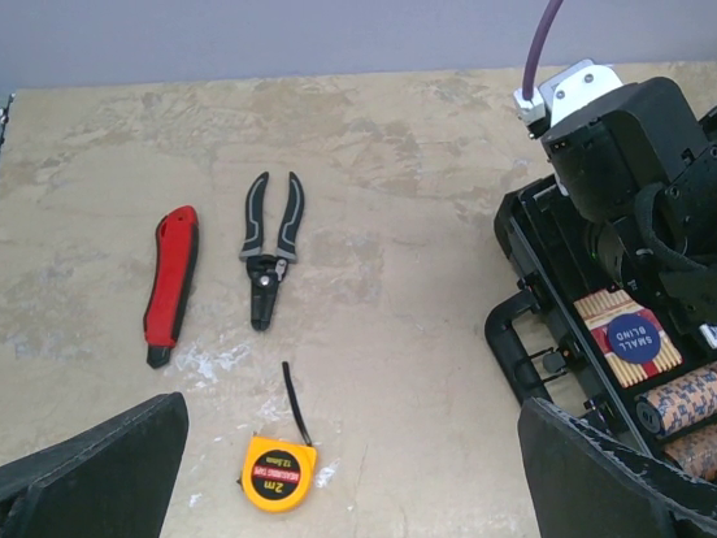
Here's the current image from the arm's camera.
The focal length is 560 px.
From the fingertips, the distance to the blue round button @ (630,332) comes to 42.6 cm.
